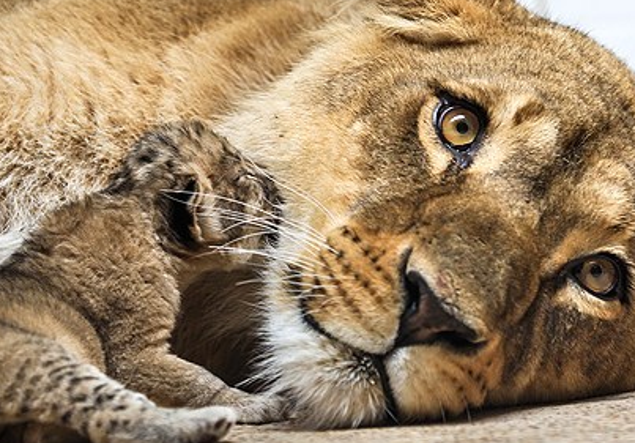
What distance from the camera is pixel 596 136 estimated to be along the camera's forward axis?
287 cm

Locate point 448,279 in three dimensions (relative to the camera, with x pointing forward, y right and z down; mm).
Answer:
(2440, 221, 99)

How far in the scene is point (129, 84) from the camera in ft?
10.6

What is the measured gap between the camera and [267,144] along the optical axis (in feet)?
10.1

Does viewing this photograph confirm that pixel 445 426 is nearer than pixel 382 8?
Yes

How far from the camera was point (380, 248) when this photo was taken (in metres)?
2.52

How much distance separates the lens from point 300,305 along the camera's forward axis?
2624mm

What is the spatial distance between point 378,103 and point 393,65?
0.17 m

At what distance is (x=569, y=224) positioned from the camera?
9.00 feet

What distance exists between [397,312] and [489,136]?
57 centimetres

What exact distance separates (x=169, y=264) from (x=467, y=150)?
616mm

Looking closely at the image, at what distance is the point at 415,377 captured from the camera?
245 centimetres

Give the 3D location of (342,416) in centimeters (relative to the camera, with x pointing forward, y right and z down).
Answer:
(252, 4, 34)

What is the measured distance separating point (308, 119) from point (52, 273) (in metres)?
0.71

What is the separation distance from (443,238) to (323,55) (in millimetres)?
873

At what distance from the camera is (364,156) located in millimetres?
2839

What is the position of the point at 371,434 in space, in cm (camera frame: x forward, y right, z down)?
(245, 9, 36)

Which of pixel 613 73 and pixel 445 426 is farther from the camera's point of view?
pixel 613 73

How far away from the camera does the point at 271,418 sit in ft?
8.68

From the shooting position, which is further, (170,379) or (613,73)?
(613,73)

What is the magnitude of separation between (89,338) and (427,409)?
1.99 feet
